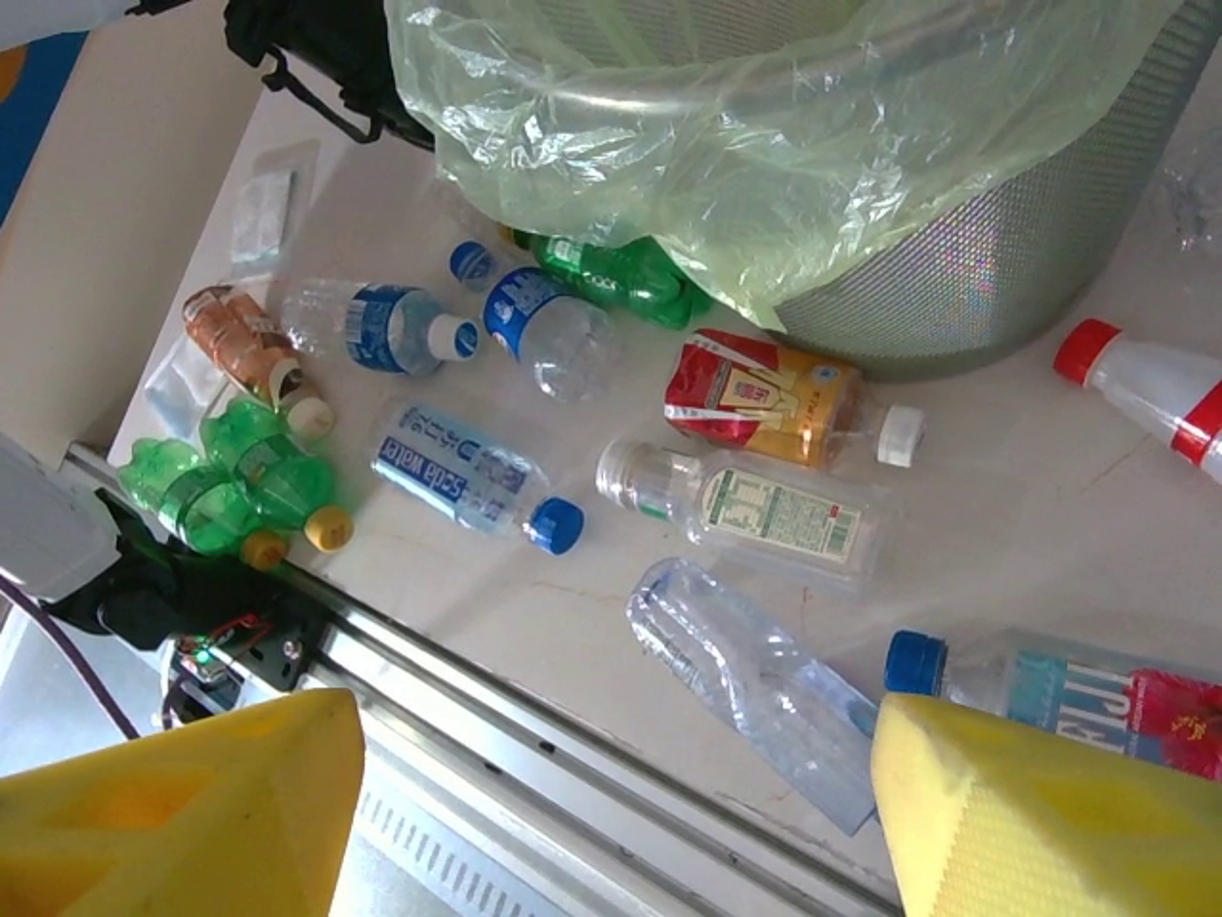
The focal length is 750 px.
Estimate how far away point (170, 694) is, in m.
0.604
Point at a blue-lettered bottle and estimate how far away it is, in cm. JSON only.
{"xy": [468, 476], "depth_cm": 45.9}
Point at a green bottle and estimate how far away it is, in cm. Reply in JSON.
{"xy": [172, 482], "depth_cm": 58.1}
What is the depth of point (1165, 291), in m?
0.364
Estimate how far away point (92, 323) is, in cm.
73.9
